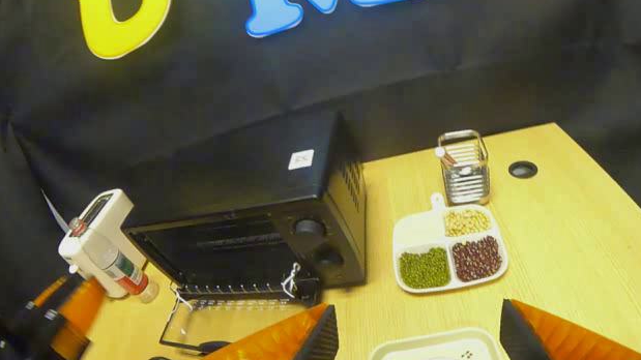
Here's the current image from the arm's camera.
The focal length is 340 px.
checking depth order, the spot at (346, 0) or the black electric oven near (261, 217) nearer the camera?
black electric oven near (261, 217)
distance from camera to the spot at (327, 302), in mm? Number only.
458
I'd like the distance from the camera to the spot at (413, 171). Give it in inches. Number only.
25.8
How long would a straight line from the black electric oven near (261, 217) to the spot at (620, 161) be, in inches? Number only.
32.0
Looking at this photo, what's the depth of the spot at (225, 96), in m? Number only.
0.631
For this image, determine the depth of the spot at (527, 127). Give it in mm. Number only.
593
